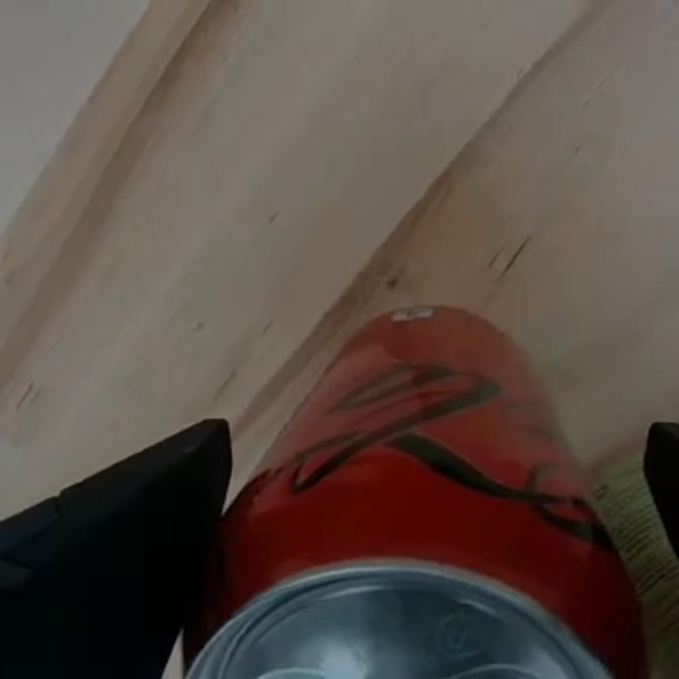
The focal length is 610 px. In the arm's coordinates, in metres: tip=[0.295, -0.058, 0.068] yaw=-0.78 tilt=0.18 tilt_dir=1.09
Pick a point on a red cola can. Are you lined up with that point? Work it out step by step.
Red cola can: at (423, 434)
Where the gripper would land: (444, 452)
Offset right in the picture ≈ -0.003 m
Offset up in the picture ≈ 0.011 m
Picture right, in the arm's axes = (cos(yaw), sin(yaw)) = (cos(-0.78), sin(-0.78)) = (0.711, -0.703)
Picture up, in the arm's axes = (-sin(yaw), cos(yaw)) = (0.703, 0.711)
Move = offset right × picture right + offset up × picture up = -0.003 × (0.711, -0.703) + 0.011 × (0.703, 0.711) = (0.006, 0.010) m
Target = tip + move = (0.295, -0.058) + (0.006, 0.010) = (0.301, -0.048) m
Length of the move = √(0.006² + 0.010²) = 0.012 m
Lined up (within 0.02 m)? 0.012 < 0.02, so yes
